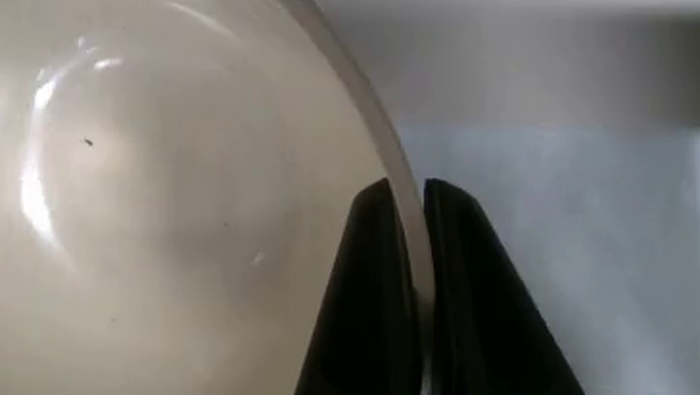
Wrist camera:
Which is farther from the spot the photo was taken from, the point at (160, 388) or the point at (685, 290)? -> The point at (685, 290) sits farther back.
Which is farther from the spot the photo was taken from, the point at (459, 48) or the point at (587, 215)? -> The point at (587, 215) sits farther back.
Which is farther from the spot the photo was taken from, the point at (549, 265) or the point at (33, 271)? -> The point at (549, 265) sits farther back.
